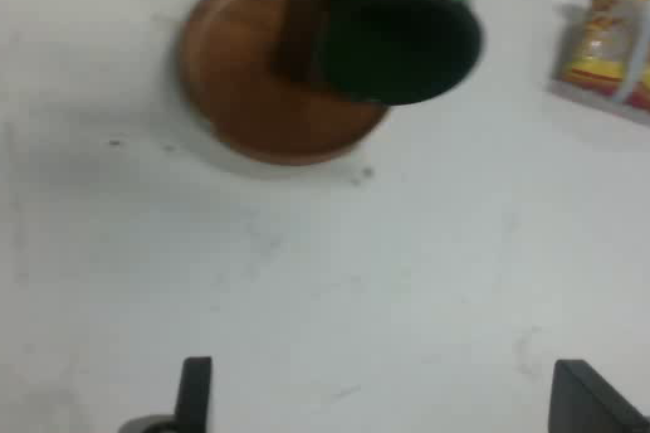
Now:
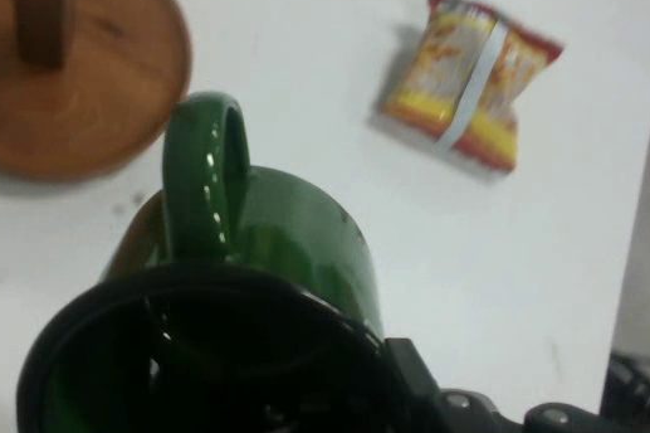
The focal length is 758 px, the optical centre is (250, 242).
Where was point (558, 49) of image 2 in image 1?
out of view
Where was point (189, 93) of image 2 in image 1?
hidden
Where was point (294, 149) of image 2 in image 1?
[488, 118]
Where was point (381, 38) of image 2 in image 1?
[549, 19]
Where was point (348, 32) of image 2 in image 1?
[520, 17]
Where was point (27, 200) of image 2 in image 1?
[285, 181]
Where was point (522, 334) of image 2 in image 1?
out of view
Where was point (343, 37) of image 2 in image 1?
[516, 22]
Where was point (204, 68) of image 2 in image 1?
hidden
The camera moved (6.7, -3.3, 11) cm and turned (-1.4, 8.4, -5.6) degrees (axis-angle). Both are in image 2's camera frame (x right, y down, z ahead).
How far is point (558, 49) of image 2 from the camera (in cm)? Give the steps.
Match in image 1: out of view, so can't triangulate
Depth by eye ≈ 45.1 cm
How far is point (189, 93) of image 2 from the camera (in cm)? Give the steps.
Match in image 1: hidden, so can't triangulate
Depth by eye ≈ 42.5 cm
